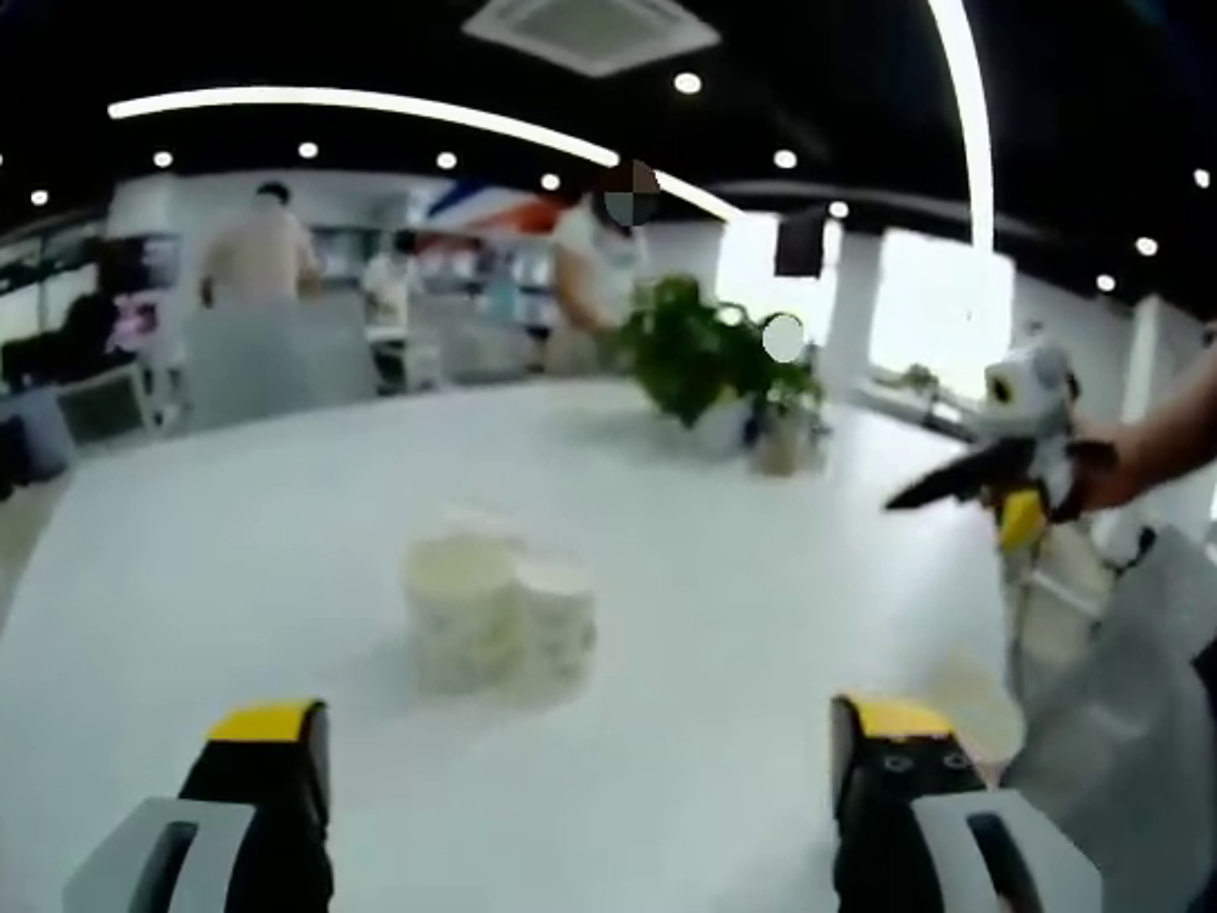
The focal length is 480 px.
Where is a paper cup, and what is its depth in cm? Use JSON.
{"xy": [457, 576], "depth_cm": 27.9}
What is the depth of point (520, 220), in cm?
521.5
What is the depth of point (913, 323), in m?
3.948
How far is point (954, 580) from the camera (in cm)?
46.3
